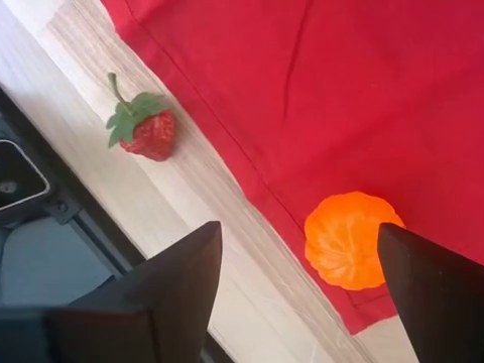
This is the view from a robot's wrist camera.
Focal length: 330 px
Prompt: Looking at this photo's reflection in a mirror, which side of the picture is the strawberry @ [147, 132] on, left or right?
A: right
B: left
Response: A

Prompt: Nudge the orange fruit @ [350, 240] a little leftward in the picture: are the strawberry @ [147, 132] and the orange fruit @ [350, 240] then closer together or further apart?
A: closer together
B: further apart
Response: A

